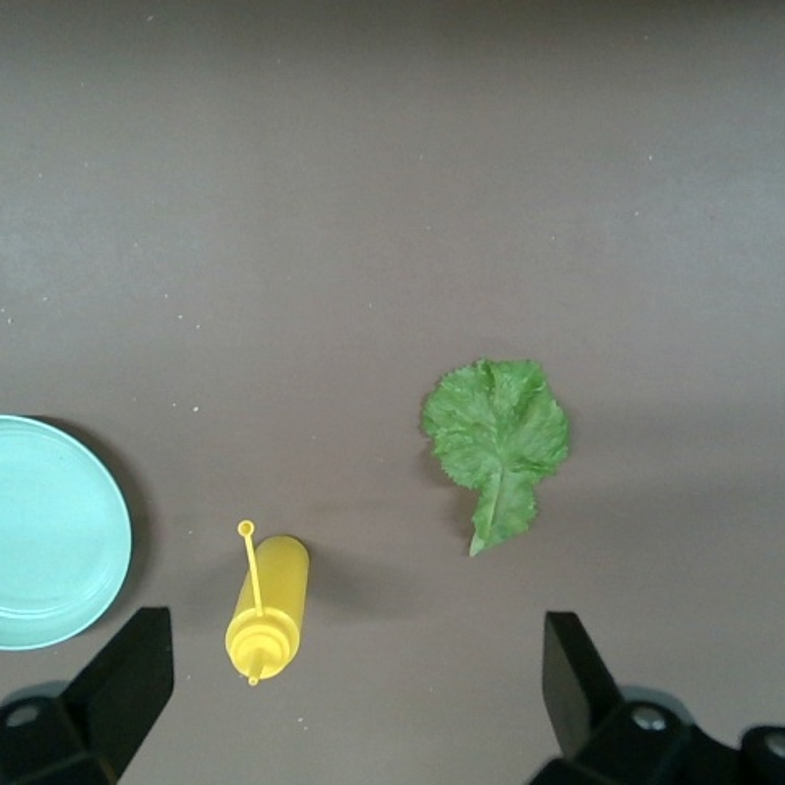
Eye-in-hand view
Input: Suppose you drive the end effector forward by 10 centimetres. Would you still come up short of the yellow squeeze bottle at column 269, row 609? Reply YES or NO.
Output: YES.
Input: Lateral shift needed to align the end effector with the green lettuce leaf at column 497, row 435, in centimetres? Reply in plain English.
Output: The arm's lateral step to align the jaws with the green lettuce leaf at column 497, row 435 is 9.1 centimetres right.
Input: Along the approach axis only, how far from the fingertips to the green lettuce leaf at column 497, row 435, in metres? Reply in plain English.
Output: Along the gripper's pointing direction, the green lettuce leaf at column 497, row 435 lies ahead of the fingertips by 0.368 metres.
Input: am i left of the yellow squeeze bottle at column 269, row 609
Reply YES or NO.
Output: NO.
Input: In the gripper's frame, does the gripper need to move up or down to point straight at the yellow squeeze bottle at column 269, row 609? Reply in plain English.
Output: For pointing at the yellow squeeze bottle at column 269, row 609, the required vertical shift in gripper coordinates is down.
